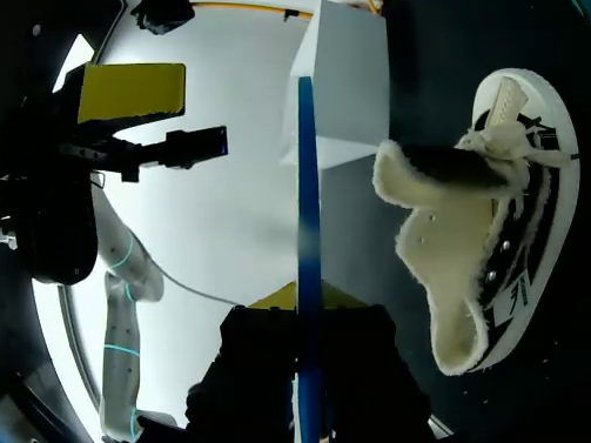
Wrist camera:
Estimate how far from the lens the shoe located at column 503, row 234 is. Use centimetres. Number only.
10.1
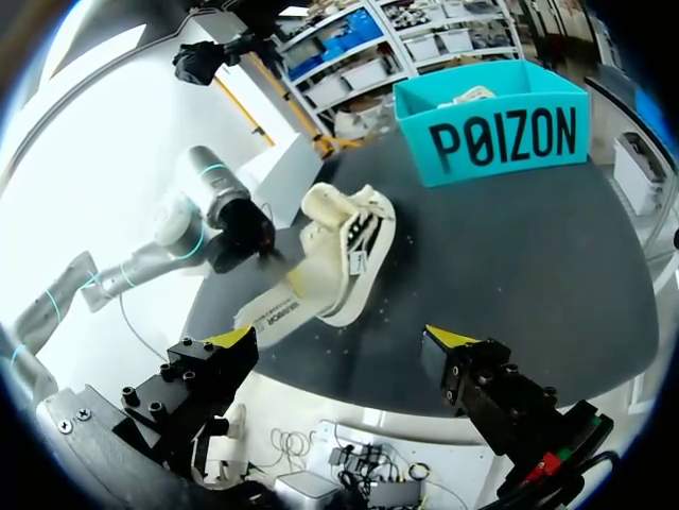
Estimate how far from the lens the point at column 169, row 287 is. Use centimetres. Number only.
120.5
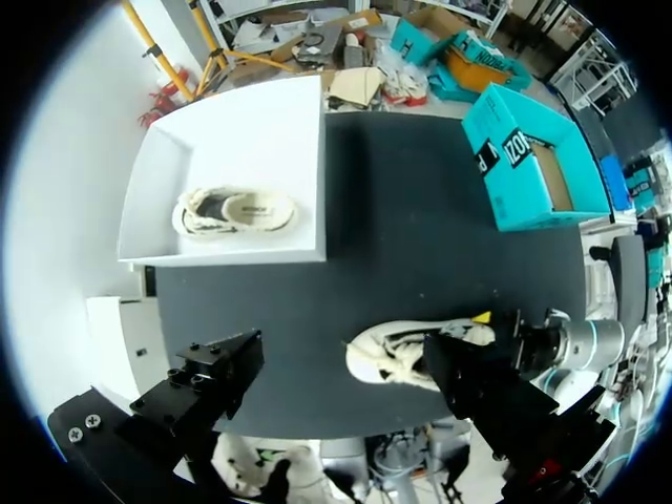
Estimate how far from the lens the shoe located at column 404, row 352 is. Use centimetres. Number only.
28.9
